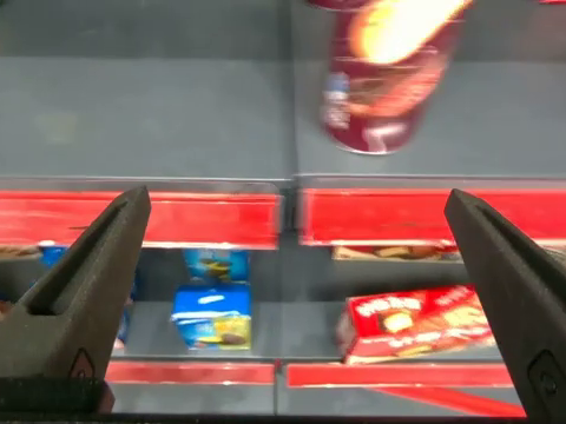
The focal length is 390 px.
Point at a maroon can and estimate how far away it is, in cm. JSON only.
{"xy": [396, 34], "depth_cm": 18.7}
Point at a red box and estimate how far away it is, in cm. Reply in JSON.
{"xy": [405, 324], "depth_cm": 46.5}
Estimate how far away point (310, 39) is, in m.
0.350
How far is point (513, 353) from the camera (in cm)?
8.9
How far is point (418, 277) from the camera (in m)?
0.602
